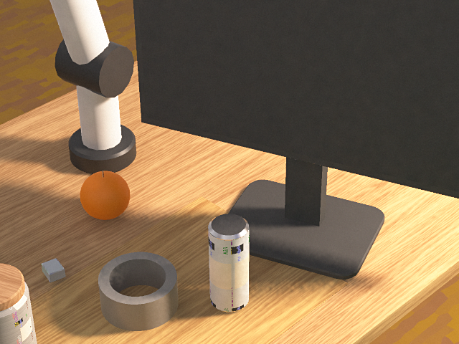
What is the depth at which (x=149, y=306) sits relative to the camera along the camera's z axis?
4.630ft

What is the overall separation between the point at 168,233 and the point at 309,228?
0.680 feet

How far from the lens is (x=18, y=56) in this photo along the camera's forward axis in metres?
3.700

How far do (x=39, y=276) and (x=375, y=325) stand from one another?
472 millimetres

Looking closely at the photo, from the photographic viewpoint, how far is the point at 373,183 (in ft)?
5.560

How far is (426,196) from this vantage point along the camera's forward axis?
5.467ft

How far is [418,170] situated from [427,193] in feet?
0.749

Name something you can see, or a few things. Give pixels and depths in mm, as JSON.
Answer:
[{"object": "block", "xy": [53, 270], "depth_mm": 1509}]

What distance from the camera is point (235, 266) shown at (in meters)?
1.409

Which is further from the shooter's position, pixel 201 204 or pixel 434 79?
pixel 201 204

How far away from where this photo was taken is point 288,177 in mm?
1564

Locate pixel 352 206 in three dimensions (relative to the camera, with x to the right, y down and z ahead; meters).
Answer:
(0.185, 0.052, 1.629)

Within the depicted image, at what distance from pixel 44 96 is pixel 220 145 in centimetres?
181.5

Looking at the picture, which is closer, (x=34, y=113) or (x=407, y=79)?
(x=407, y=79)

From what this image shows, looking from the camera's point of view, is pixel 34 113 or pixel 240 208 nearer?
pixel 240 208

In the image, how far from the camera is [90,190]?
62.49 inches

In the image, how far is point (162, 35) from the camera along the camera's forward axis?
1.502 metres

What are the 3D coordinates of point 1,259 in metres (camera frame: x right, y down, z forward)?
(-0.328, 0.125, 1.555)
